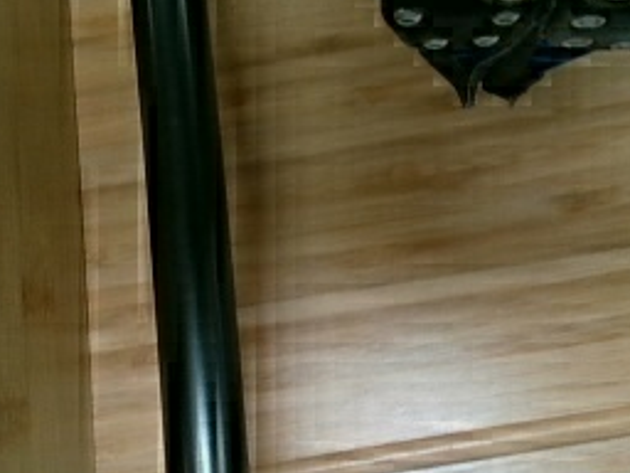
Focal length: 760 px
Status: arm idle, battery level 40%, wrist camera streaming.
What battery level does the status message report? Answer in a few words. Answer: 40%
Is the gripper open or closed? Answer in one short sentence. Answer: The gripper looks closed or nearly closed.
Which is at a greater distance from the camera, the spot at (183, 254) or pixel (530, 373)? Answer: Pixel (530, 373).
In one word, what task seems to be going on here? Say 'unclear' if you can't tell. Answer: Unclear
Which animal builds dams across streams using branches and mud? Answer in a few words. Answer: The beaver
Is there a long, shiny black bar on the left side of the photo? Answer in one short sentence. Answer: Yes, a long, shiny black bar runs down the left side.
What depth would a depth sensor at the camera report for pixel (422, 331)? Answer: 25.7 centimeters.
